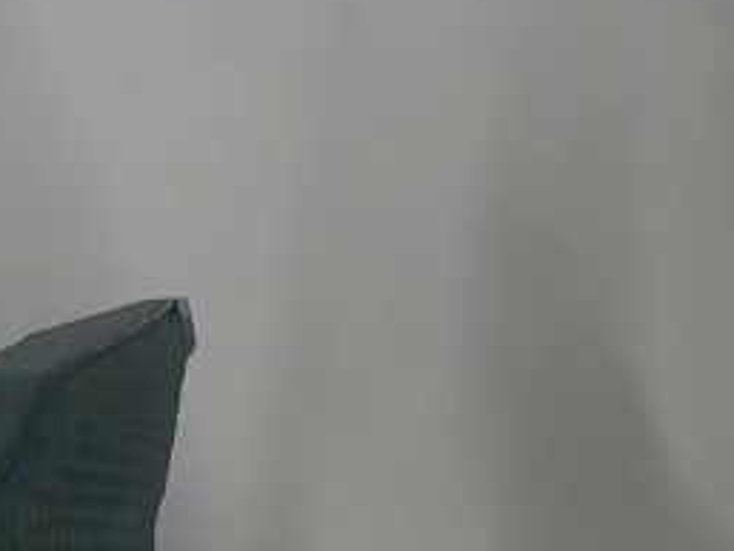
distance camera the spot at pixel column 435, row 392 6.4 inches
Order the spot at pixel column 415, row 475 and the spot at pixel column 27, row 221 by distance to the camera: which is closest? the spot at pixel column 415, row 475
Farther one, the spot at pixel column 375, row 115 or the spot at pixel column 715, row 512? the spot at pixel column 375, row 115
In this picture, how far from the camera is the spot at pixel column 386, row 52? 7.7 inches
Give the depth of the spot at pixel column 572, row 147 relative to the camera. 7.0 inches
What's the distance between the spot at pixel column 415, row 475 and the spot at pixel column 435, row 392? 0.5 inches
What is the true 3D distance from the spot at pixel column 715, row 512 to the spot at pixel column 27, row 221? 4.7 inches
